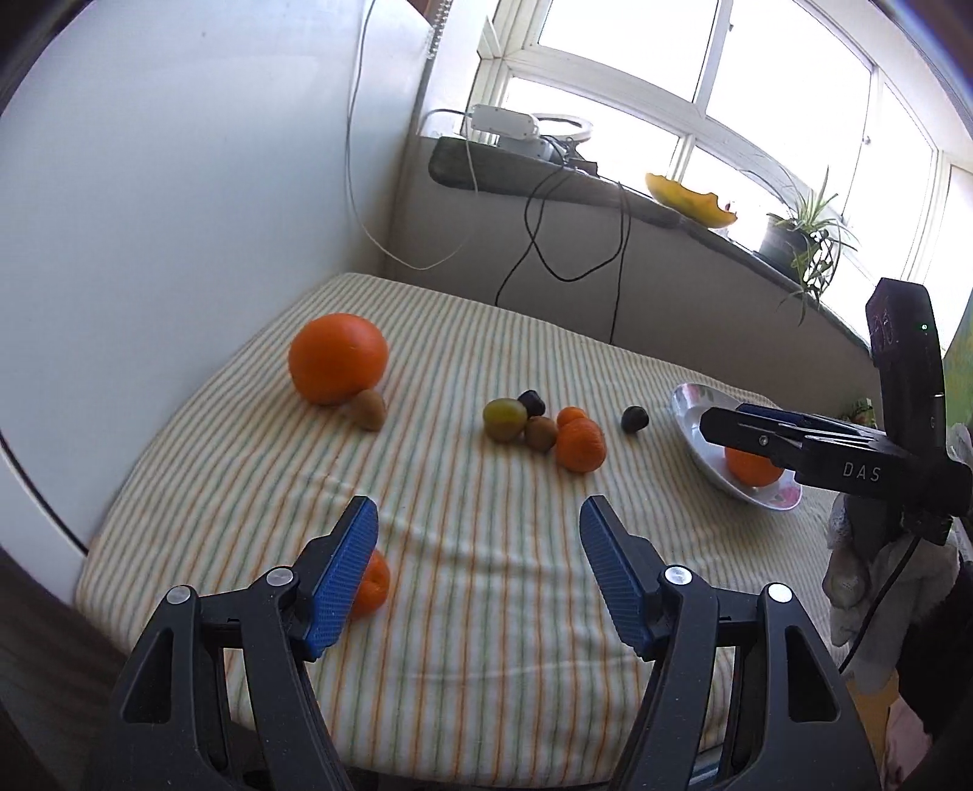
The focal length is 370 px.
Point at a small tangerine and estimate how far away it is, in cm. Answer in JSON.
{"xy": [373, 581], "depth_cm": 14.7}
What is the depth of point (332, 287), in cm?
40.1
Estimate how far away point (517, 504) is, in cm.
23.1
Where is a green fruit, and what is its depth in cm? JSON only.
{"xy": [503, 418], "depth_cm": 26.6}
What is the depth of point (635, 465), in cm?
29.0
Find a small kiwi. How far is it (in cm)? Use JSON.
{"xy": [370, 409], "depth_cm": 24.5}
